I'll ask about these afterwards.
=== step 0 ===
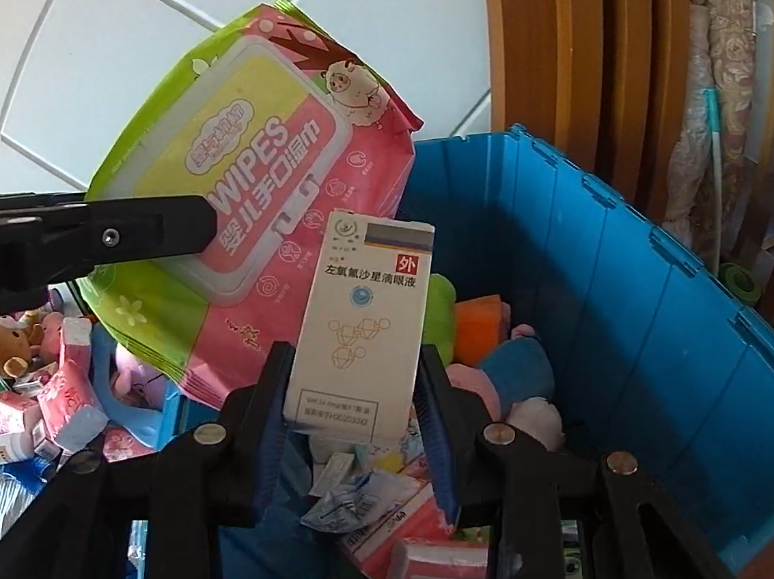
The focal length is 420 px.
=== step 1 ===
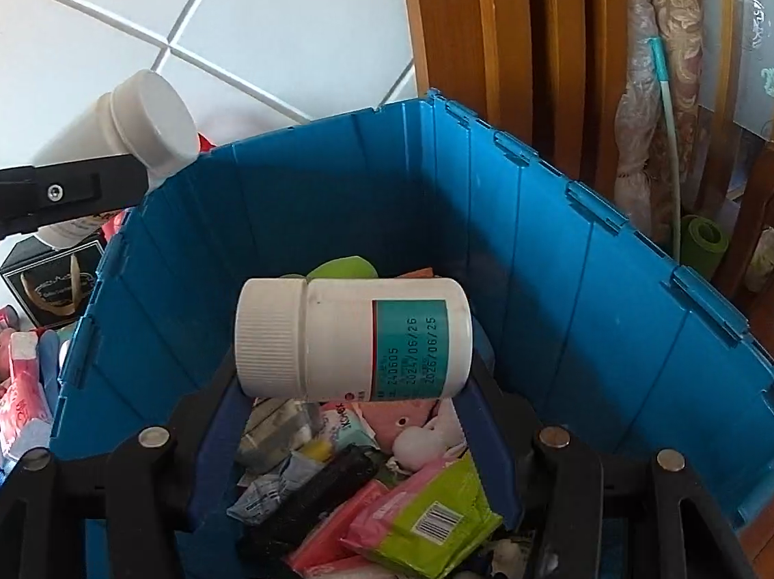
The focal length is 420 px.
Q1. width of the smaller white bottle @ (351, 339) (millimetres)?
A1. 31

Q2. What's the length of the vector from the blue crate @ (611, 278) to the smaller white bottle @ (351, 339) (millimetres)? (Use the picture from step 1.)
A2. 251

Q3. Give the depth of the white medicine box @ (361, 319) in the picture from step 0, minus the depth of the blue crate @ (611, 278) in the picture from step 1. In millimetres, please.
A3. -157

